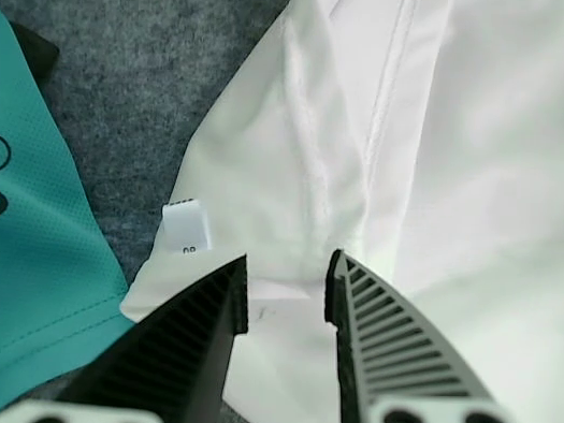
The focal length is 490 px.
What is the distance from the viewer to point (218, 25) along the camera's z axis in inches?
6.58

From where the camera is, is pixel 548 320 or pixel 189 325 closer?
pixel 189 325

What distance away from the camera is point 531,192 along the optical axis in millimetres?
172

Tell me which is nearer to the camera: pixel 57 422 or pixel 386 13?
pixel 57 422

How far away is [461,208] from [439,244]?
1.4cm

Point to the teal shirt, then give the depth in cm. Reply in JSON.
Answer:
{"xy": [9, 263], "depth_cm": 14.6}

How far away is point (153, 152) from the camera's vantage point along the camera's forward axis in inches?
6.48

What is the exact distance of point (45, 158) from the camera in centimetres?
15.1

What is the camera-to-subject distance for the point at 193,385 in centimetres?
8.8

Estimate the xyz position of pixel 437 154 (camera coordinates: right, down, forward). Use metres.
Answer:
(0.053, -0.020, 0.168)

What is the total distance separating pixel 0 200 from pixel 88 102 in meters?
0.043

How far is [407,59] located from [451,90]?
0.019 meters

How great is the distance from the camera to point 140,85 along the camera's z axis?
6.49 inches

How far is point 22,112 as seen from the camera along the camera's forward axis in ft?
0.487

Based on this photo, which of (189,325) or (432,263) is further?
(432,263)

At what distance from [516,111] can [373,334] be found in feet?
0.376

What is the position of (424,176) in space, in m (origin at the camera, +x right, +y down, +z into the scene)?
(0.048, -0.012, 0.165)

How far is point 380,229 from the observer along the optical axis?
0.512ft
